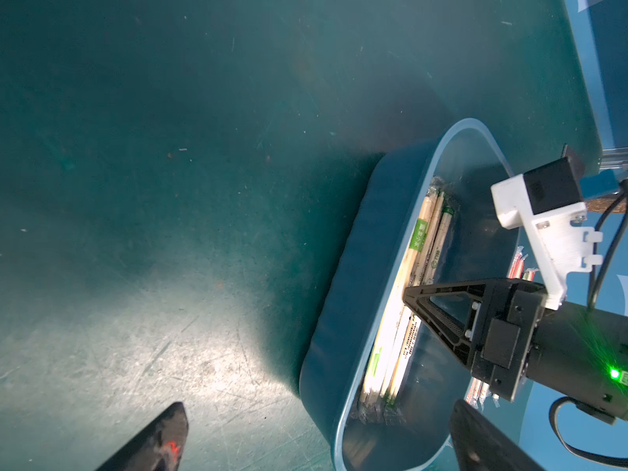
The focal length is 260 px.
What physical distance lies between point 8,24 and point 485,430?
208mm

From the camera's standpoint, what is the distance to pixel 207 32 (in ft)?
0.455

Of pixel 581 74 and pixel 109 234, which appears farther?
pixel 581 74

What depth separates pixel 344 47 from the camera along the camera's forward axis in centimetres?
18.4

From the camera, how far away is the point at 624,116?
497mm

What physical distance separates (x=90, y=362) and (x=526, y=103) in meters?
0.498

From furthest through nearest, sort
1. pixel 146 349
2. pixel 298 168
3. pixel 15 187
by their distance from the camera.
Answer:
pixel 298 168 > pixel 146 349 > pixel 15 187

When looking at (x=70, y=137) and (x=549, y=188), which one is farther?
(x=549, y=188)

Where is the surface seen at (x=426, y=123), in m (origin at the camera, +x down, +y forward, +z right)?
(-0.096, 0.243, 0.104)

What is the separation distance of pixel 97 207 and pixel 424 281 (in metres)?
0.256

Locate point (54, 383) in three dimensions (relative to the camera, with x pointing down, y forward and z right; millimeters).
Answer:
(65, 125, -123)

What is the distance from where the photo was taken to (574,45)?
15.85 inches

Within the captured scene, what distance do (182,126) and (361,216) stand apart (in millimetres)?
125

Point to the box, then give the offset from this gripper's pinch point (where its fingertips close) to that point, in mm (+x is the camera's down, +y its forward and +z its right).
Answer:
[354, 265], offset (-33, 90, 26)

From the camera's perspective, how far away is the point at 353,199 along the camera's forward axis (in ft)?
0.686

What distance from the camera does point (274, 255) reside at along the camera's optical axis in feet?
0.586

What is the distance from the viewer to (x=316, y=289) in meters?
0.202

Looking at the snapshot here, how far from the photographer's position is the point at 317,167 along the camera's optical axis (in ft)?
0.612
